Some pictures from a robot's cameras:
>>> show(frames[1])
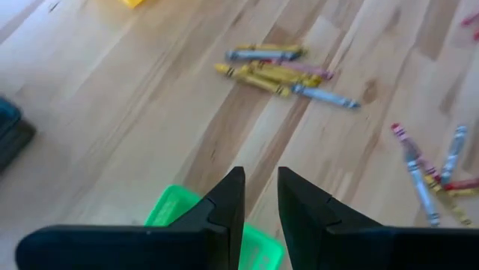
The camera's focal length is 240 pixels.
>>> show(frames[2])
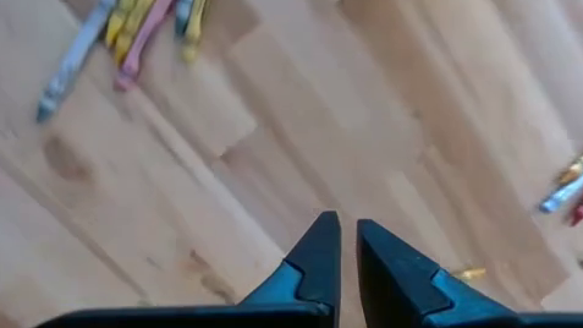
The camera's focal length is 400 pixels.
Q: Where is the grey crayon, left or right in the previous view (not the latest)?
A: right
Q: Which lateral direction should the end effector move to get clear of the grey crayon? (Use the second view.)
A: right
